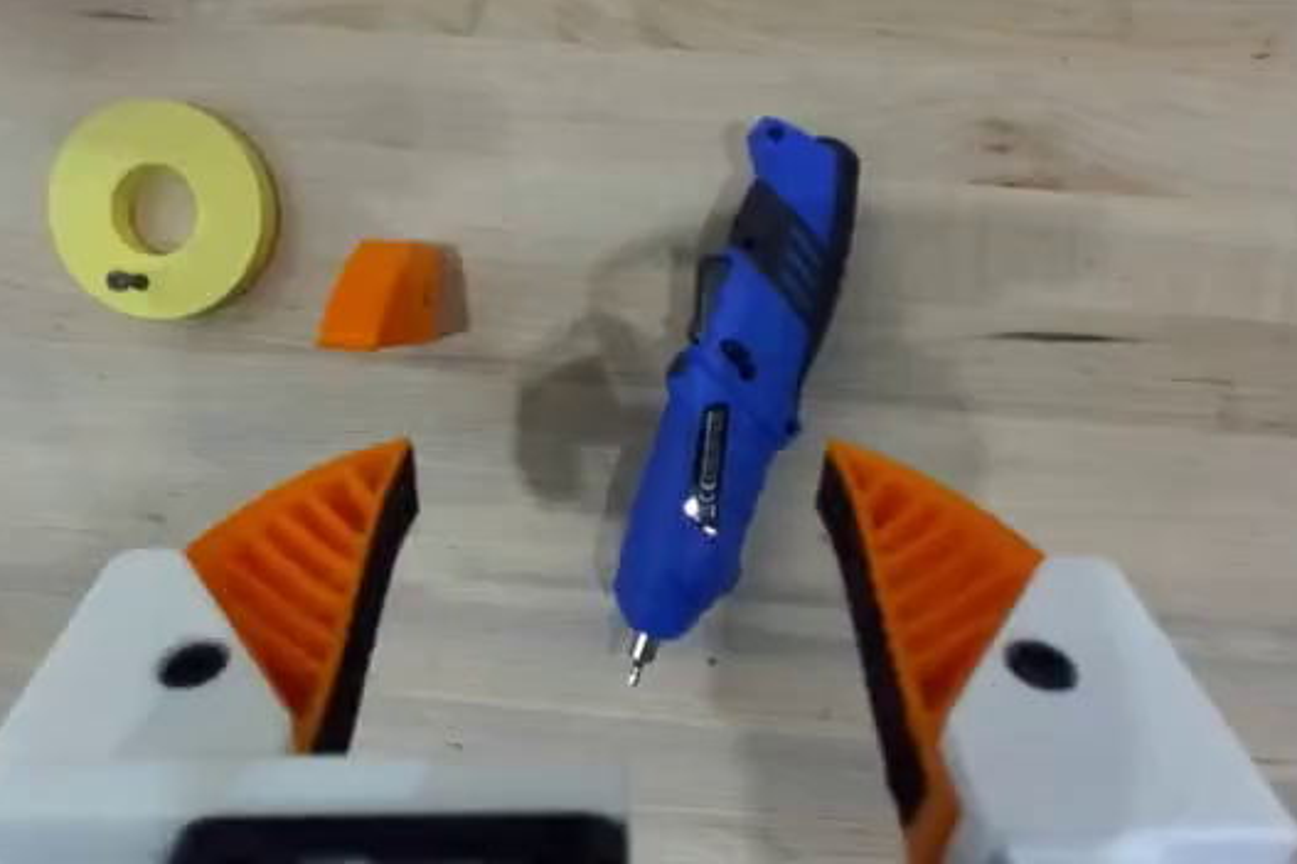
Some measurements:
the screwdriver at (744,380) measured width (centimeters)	5.5
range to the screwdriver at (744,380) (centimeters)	33.9
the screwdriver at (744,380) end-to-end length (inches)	8.1
